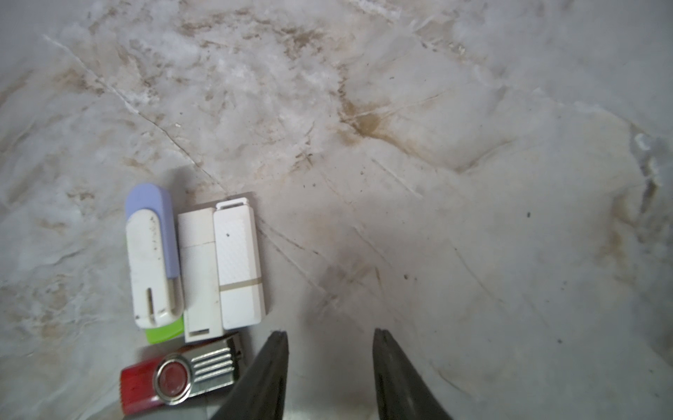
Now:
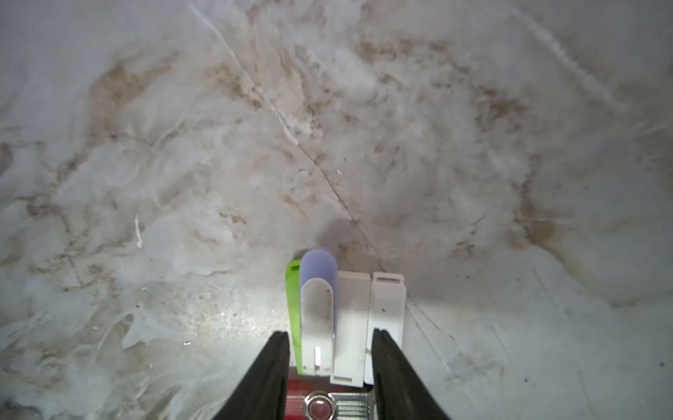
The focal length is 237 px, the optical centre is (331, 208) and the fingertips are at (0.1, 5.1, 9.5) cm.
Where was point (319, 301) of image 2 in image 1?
[145, 232]
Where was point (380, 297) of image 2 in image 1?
[223, 223]
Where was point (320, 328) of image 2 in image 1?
[149, 263]
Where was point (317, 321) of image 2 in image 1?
[145, 256]
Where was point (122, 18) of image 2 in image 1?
out of view
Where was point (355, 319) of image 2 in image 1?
[202, 255]
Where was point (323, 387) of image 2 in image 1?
[175, 349]
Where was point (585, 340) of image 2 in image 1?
[447, 214]
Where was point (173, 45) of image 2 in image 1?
[28, 66]
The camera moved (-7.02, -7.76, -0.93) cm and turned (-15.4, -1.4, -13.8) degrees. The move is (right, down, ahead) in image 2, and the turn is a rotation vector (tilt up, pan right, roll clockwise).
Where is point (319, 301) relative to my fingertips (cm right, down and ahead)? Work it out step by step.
Same point in image 1: (145, 232)
Lens distortion: small
Without the rotation = (145, 232) rotated by (15.4, 1.4, 13.8) degrees = (155, 123)
Shift in y = 123 - 301 = -178 px
Pixels from centre = 123 - 208 = -85 px
Depth = (focal length * move down - pixels from centre * move ahead) / shift = (237 * (-7.76) - (-85) * (-0.93)) / (-178) = (-1839.12 - 79.05) / (-178) = -1918.17 / (-178) = 10.8 cm
Right of the camera ~ -0.5 cm
Down from the camera ~ 4.0 cm
From the fingertips = (right, down, depth) - fingertips = (-0.5, 4.0, 10.8) - (0.1, 5.1, 9.5) = (-0.6, -1.1, 1.3) cm
Is that point where the fingertips would close? no
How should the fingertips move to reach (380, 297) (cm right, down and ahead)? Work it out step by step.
Same point in image 1: (223, 223)
Lens distortion: small
Without the rotation = (223, 223) rotated by (15.4, 1.4, 13.8) degrees = (234, 133)
Shift in y = 133 - 297 = -164 px
Pixels from centre = 133 - 208 = -75 px
Depth = (focal length * move down - pixels from centre * move ahead) / shift = (237 * (-7.76) - (-75) * (-0.93)) / (-164) = (-1839.12 - 69.75) / (-164) = -1908.87 / (-164) = 11.6 cm
Right of the camera ~ 2.4 cm
Down from the camera ~ 4.1 cm
From the fingertips = (right, down, depth) - fingertips = (2.4, 4.1, 11.6) - (0.1, 5.1, 9.5) = (2.3, -1.0, 2.1) cm
Is that point where the fingertips would close? no
